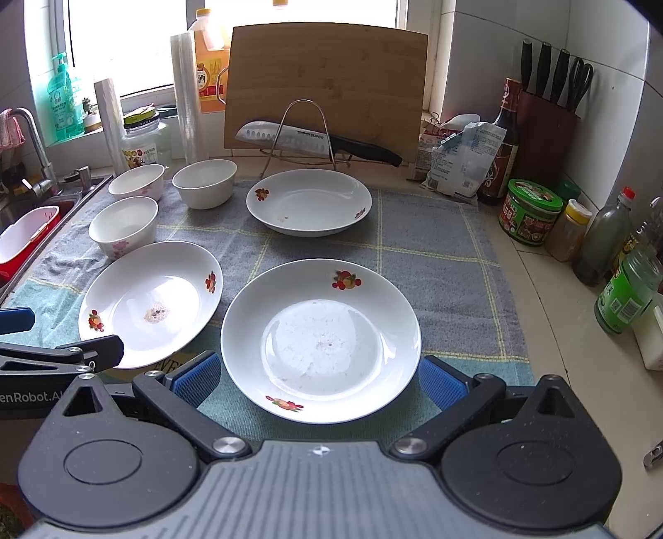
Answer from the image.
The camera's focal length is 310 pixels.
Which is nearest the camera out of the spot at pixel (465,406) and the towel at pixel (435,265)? the spot at pixel (465,406)
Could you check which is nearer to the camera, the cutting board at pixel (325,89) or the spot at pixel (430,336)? the spot at pixel (430,336)
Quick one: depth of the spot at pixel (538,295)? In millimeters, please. 346 mm
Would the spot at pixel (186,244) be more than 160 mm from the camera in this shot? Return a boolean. true
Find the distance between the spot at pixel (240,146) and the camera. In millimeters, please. 518 mm
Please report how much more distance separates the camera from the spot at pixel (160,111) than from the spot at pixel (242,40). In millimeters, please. 144 mm
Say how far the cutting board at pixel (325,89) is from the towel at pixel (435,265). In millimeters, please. 346 mm
